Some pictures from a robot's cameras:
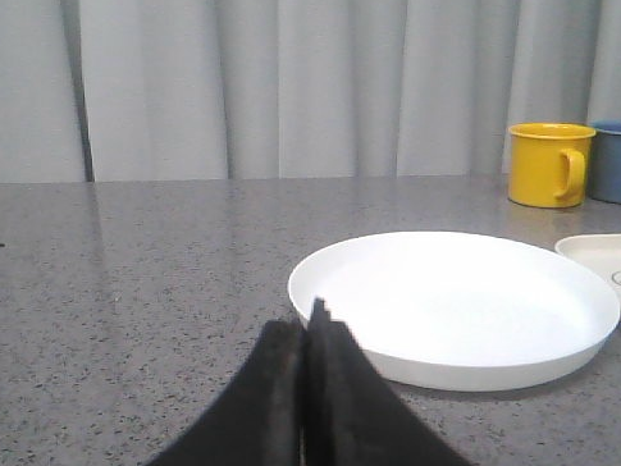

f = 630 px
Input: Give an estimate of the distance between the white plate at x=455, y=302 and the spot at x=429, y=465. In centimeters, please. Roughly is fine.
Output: 34 cm
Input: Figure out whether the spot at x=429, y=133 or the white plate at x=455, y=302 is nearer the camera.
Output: the white plate at x=455, y=302
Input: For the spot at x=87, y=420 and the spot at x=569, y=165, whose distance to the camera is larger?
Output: the spot at x=569, y=165
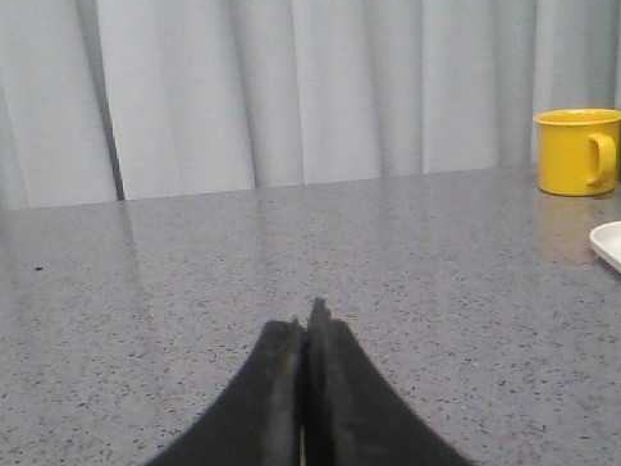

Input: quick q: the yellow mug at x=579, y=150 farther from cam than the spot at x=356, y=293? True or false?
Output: true
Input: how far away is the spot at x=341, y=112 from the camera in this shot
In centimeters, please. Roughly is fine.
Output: 69 cm
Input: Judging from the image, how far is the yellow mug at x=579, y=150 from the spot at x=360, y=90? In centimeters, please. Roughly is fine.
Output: 24 cm
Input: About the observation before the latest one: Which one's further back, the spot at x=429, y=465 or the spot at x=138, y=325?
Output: the spot at x=138, y=325
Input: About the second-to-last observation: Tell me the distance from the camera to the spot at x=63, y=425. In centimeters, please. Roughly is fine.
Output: 28 cm
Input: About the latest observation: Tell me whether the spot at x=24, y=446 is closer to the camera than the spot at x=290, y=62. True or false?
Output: true
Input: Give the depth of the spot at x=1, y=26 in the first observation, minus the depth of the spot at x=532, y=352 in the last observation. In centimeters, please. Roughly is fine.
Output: 33 cm
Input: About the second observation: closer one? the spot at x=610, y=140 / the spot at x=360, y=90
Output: the spot at x=610, y=140
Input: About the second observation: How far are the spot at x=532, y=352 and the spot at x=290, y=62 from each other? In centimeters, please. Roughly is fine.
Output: 46 cm
